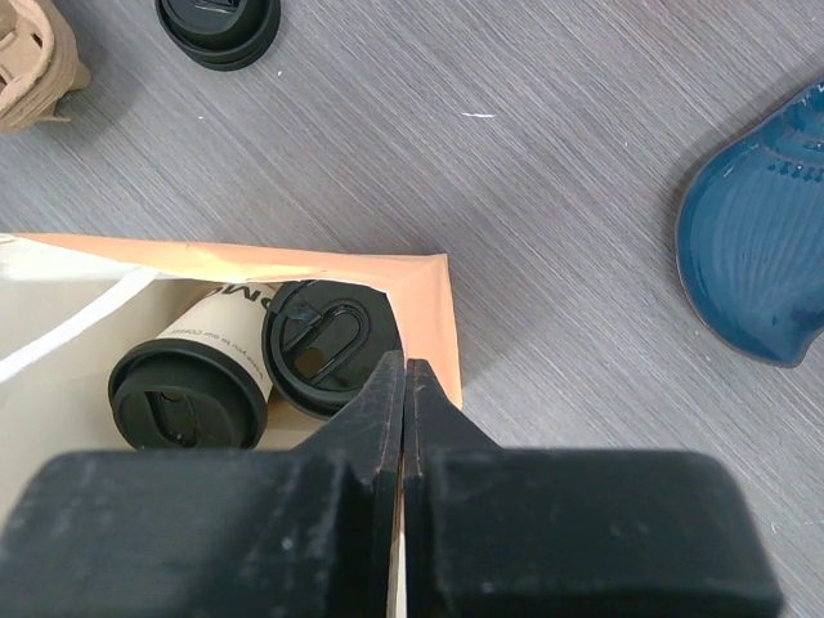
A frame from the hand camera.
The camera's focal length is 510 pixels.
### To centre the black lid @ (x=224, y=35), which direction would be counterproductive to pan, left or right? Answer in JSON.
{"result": "right"}

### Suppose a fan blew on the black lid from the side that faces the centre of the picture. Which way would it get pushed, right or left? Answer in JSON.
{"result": "left"}

